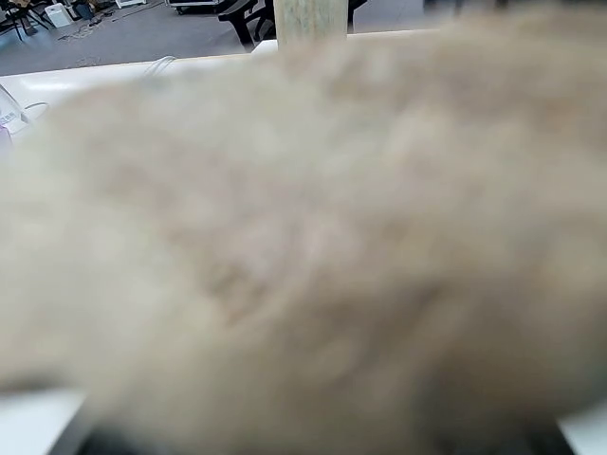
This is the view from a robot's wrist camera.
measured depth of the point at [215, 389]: 58 millimeters
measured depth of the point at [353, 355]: 62 millimeters
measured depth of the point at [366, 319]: 68 millimeters
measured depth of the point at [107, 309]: 72 millimeters
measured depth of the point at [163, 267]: 82 millimeters
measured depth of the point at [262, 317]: 69 millimeters
